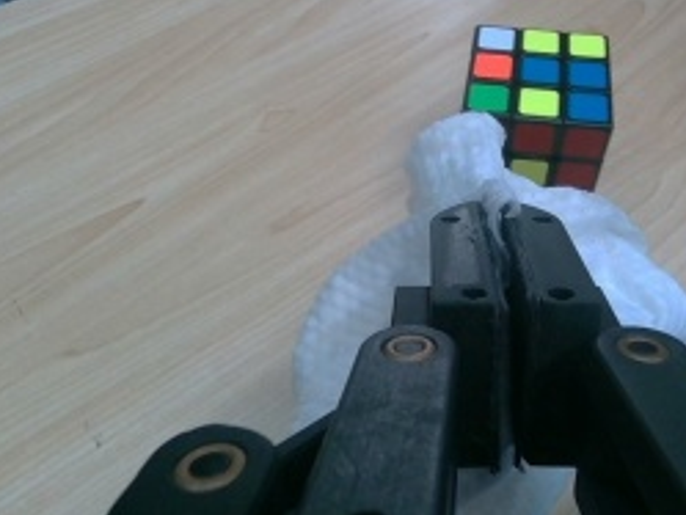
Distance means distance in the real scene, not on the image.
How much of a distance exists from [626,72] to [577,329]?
27.6 centimetres

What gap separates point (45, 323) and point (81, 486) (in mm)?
70

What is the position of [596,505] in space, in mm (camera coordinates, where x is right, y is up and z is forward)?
(31, -31, 71)

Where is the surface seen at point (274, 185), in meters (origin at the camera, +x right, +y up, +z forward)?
(-0.030, 0.033, 0.281)

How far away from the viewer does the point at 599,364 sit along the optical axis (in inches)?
2.62

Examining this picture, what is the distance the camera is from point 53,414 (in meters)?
0.23

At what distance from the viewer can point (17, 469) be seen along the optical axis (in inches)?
8.82

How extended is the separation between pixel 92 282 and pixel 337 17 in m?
0.20

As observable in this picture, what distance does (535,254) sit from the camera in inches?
3.37

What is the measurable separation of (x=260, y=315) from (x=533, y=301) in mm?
179

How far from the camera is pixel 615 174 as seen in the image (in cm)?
26.0

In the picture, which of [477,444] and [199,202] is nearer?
[477,444]

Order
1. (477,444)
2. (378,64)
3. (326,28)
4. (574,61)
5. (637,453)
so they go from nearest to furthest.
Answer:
(637,453), (477,444), (574,61), (378,64), (326,28)

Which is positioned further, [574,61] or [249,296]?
[249,296]

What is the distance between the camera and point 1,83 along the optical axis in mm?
343

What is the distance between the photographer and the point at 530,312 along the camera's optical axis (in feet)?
0.25

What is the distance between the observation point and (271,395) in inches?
8.89
